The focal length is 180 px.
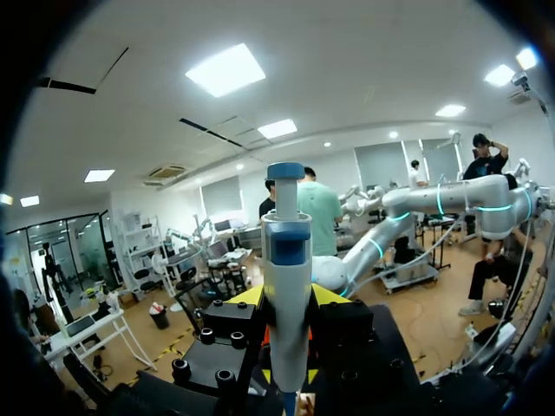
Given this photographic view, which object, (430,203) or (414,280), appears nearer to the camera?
(430,203)

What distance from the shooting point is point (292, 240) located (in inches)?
3.35

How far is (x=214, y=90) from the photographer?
4.672ft

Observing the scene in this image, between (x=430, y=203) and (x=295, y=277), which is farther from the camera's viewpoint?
(x=430, y=203)

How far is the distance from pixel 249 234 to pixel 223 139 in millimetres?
3357

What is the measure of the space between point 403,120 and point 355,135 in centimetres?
125.3

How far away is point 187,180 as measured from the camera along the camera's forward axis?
173.07 inches

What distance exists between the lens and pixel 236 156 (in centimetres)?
394.1

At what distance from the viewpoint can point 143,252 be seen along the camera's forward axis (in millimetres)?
3548

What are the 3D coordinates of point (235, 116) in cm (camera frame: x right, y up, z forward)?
(-70.8, 139.9, 222.2)

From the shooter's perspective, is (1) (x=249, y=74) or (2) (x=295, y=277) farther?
(1) (x=249, y=74)

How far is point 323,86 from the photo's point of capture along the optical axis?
182.3 centimetres

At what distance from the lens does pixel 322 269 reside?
471 millimetres

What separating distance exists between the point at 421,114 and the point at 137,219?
274.73 inches

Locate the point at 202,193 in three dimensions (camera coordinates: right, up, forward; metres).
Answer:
(-3.032, 0.844, 6.149)

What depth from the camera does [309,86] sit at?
1.803m

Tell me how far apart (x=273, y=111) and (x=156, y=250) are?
4425 mm

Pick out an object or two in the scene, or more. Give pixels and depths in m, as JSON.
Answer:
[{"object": "pipette", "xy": [285, 278], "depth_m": 0.087}]
